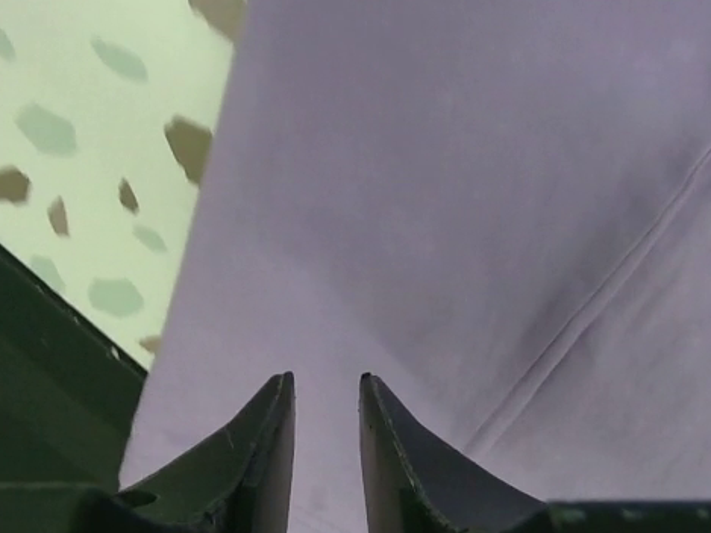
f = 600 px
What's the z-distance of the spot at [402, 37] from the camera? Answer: That's 153 mm.
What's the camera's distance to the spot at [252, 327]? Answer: That's 204 mm.
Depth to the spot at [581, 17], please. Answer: 145 mm or so.
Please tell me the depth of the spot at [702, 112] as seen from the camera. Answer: About 149 mm.
